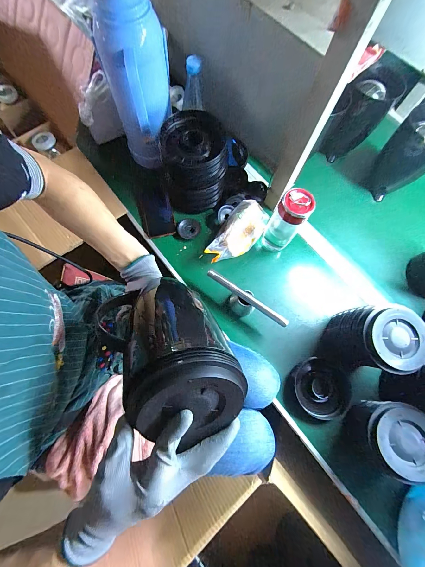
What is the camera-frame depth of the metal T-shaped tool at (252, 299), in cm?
56.2
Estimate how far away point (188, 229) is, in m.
0.63
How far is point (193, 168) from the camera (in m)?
0.52
